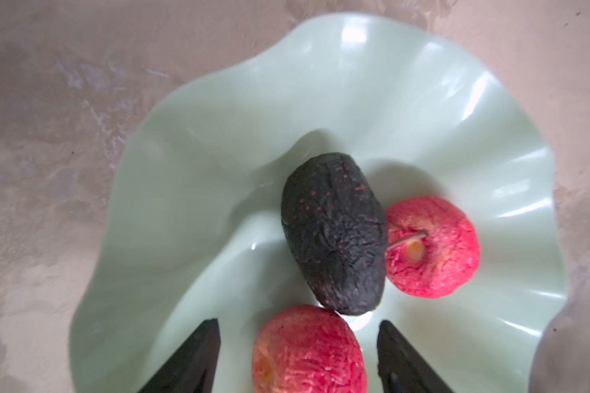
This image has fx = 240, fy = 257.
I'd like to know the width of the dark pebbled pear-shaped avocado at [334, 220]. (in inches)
1.9 in
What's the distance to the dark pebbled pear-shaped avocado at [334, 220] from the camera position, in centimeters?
10.9 cm
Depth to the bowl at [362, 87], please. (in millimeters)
105 mm
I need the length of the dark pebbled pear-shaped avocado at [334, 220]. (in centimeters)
8.0 cm
